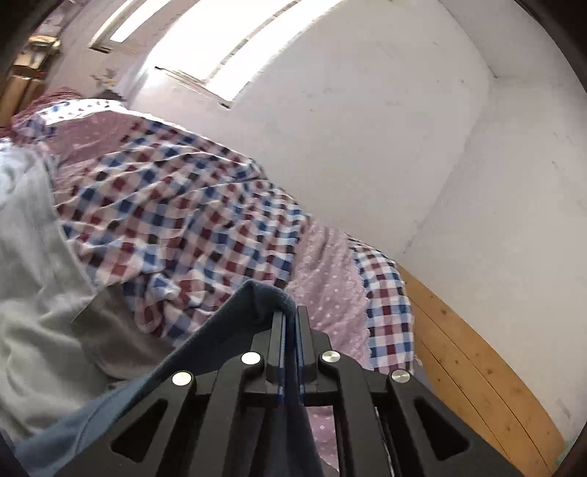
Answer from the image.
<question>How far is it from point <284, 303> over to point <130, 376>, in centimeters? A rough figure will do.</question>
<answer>approx 27 cm</answer>
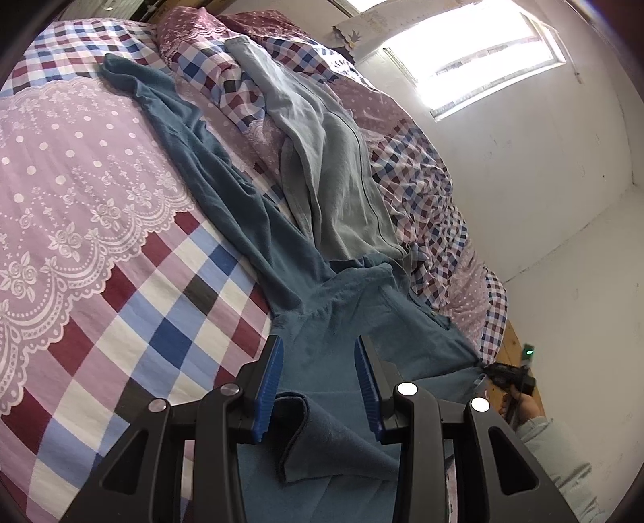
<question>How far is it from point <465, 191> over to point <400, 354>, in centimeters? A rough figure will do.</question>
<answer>approx 110 cm</answer>
